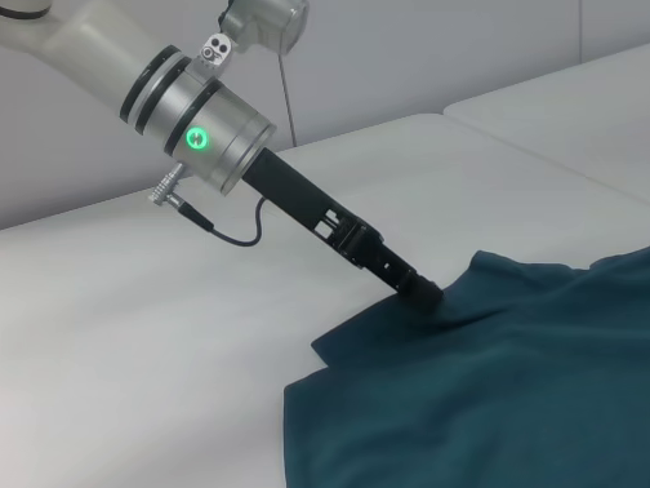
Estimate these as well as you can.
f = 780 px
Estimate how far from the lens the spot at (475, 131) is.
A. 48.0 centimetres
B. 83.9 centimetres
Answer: B
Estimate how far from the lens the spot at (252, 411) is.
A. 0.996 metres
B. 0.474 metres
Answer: B
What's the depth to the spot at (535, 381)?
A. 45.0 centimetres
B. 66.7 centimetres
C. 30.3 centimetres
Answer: A
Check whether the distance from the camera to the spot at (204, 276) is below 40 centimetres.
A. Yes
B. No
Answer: B
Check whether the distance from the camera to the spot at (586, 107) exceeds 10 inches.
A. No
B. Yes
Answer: B
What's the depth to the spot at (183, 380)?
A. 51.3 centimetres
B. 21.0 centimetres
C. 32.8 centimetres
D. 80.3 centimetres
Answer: A
